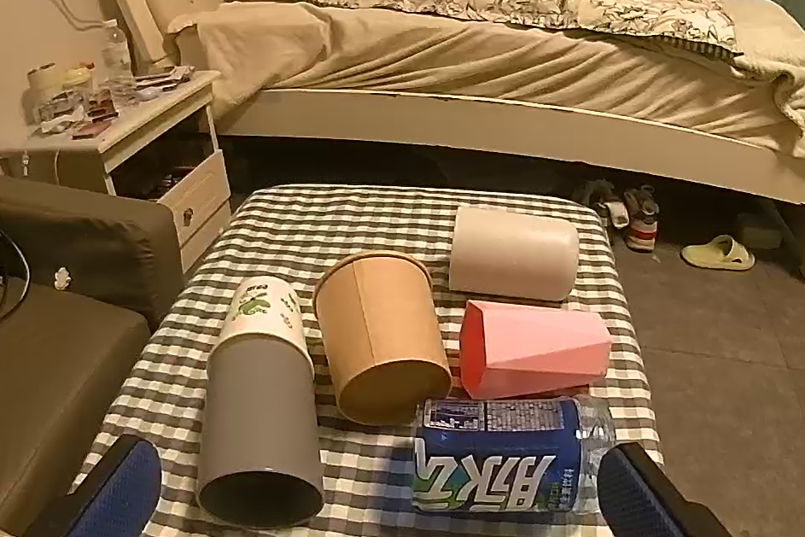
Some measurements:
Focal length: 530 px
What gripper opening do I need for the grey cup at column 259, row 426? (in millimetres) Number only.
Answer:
64
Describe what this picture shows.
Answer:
Several cups and containers lie on a checked cloth surface in a bedroom, with a bed and a small bedside cabinet behind and gripper fingers at the lower edges.
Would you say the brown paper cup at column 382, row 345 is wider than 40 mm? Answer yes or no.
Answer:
Yes.
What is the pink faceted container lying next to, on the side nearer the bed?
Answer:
It is lying next to a plain whitish cylindrical container.
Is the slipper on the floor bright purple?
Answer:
No, the slipper on the floor is yellow-green.
